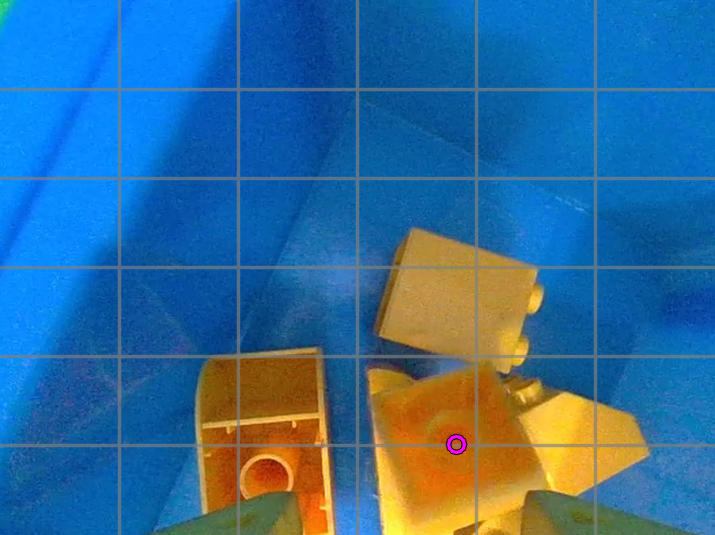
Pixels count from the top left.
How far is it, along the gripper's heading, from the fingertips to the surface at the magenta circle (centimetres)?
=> 2.6
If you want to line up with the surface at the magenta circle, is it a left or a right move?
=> right
